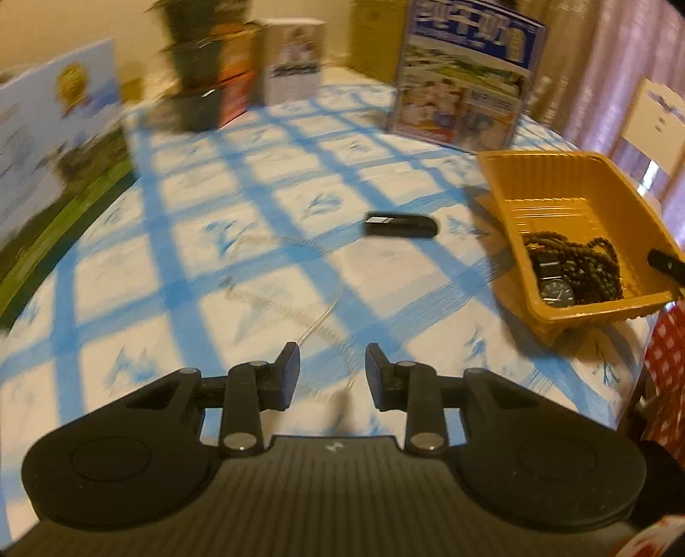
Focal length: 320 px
[INFO] estimated depth of point x=263, y=227: 0.309 m
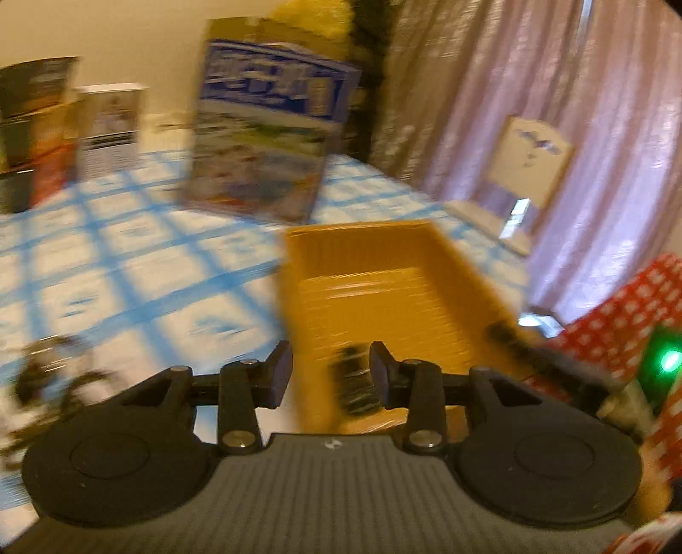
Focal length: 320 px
[INFO] estimated depth of point x=84, y=347: 0.223 m
